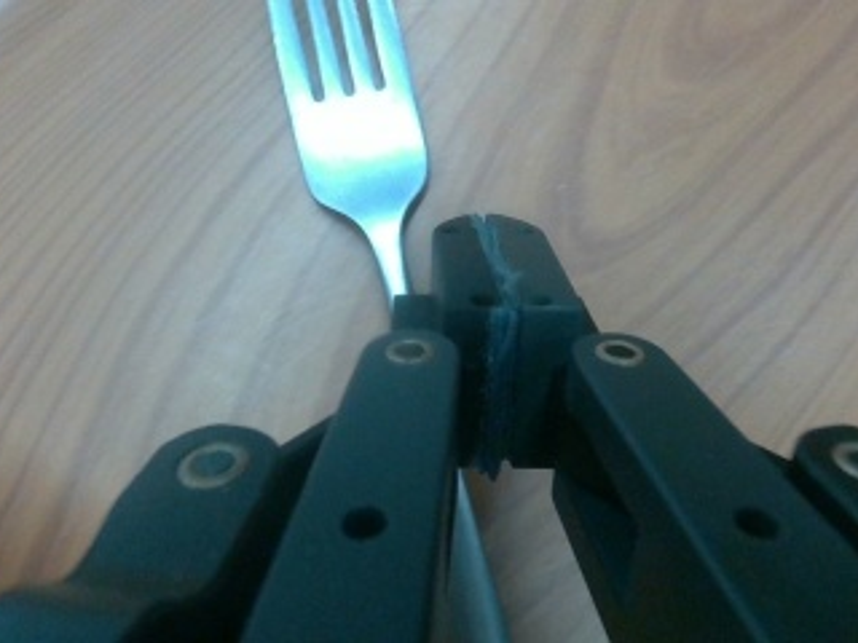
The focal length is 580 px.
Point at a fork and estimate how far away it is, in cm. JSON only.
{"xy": [357, 129], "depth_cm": 11.0}
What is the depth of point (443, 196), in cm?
11.2
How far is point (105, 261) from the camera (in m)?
0.106
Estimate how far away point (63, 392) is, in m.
0.103
